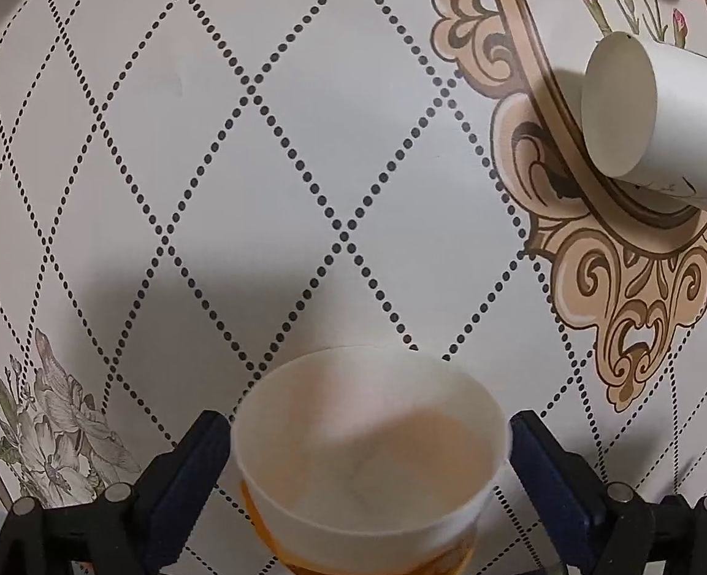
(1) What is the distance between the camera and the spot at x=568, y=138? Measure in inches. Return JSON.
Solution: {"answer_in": 4.7}
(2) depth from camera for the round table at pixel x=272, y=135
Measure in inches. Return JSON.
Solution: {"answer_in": 4.7}
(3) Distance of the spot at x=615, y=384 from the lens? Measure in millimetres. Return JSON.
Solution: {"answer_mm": 143}
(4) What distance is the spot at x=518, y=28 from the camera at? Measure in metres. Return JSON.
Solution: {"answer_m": 0.110}
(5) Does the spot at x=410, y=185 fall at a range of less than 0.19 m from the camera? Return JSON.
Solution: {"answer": true}
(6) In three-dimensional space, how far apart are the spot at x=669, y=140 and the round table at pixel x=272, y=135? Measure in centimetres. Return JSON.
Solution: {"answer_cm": 12.7}
